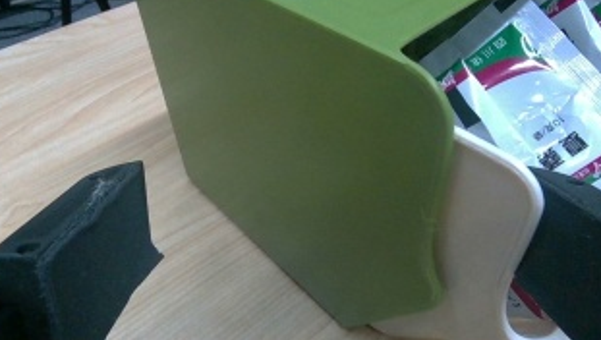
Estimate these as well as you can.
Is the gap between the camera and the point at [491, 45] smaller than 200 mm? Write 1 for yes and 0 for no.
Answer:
1
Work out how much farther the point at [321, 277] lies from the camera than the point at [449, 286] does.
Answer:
57 mm
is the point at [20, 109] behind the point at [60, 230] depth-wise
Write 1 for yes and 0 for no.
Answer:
1
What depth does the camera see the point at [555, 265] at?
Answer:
77 mm
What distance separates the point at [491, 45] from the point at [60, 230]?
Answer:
144 mm
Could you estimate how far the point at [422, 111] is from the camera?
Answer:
84 mm
